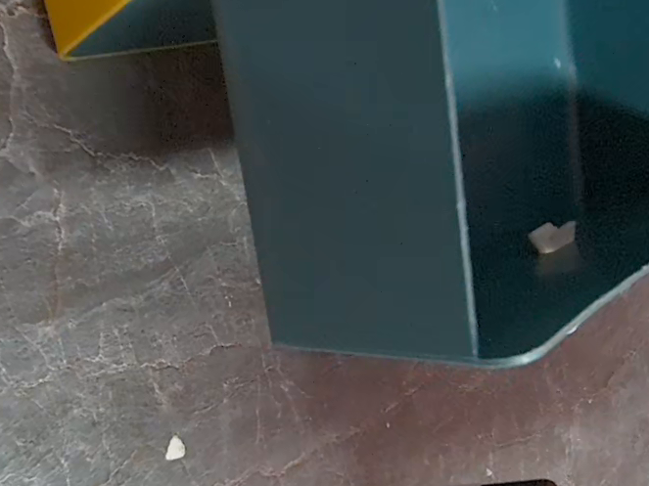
Of pixel (73, 124) and pixel (259, 39), nearest the camera position is pixel (259, 39).
Comparing pixel (104, 243) with pixel (434, 286), the nearer to the camera is pixel (434, 286).
Measured from the camera, pixel (17, 421) is 19.2 cm away.
Measured from the camera, pixel (233, 348) is 26.1 cm away.
